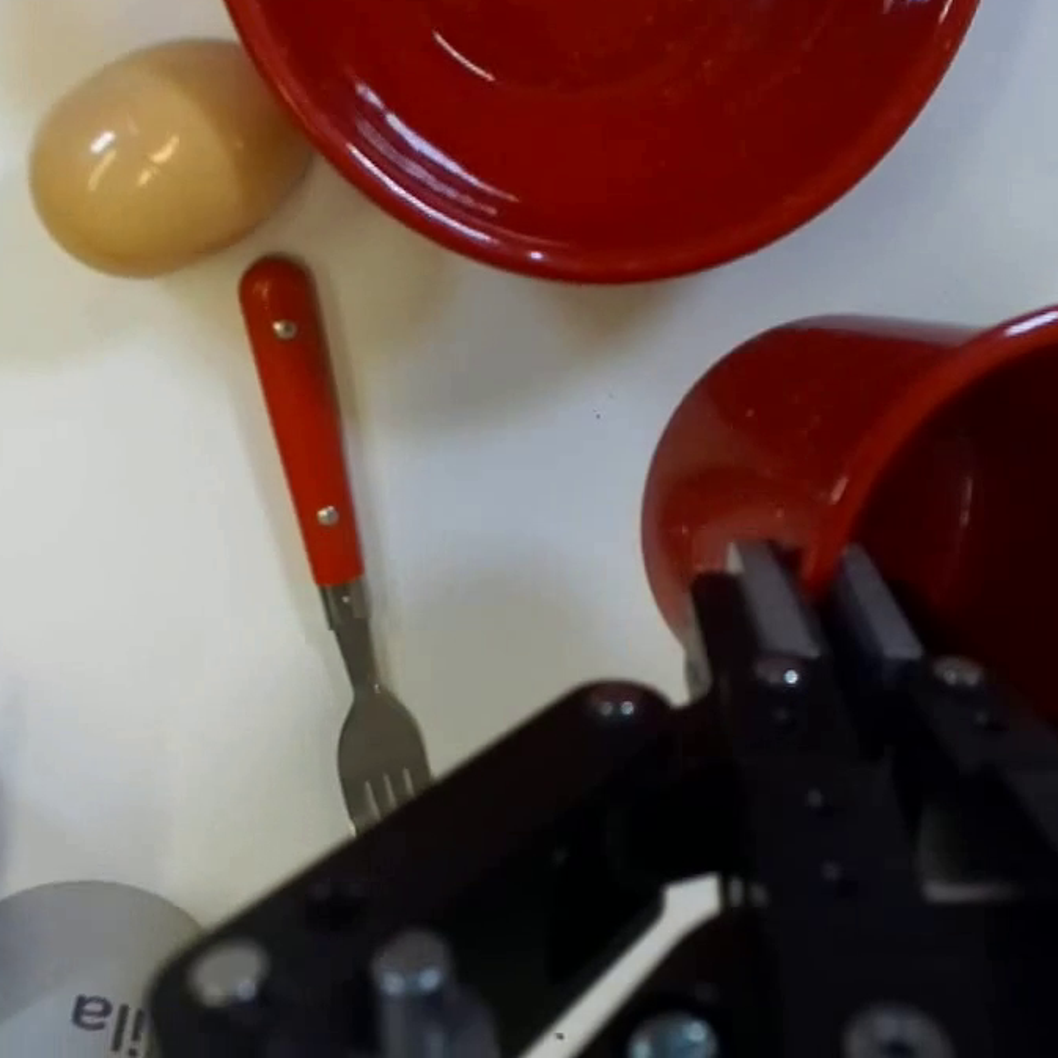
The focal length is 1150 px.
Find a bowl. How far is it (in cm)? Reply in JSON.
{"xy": [599, 96], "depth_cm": 29.1}
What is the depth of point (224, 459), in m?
0.31
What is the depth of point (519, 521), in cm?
33.0
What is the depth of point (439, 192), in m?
0.25
